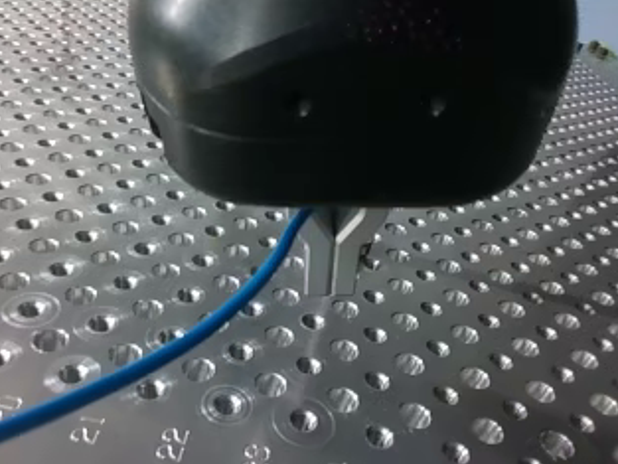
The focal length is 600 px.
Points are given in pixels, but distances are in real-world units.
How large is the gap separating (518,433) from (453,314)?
49 mm

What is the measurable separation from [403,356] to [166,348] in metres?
0.071

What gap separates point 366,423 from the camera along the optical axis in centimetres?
15.7

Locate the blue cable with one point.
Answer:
[158, 358]

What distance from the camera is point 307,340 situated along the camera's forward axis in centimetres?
17.9

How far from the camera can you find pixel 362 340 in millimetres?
184

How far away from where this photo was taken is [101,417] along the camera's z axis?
0.141 metres

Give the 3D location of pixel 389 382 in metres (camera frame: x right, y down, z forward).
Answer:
(0.023, 0.043, 0.172)

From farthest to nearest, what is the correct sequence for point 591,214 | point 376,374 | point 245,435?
point 591,214, point 376,374, point 245,435

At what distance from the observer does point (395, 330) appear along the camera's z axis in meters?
0.192

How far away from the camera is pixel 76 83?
31.3cm

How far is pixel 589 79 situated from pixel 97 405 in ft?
1.786

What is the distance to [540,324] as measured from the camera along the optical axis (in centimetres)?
21.2

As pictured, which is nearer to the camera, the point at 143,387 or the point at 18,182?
the point at 143,387

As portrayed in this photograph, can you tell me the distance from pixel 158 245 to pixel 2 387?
0.074 meters

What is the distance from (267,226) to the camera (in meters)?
0.230

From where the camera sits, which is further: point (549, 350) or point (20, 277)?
point (549, 350)

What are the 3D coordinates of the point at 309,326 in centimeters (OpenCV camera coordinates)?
(0.0, 2.9, 18.6)
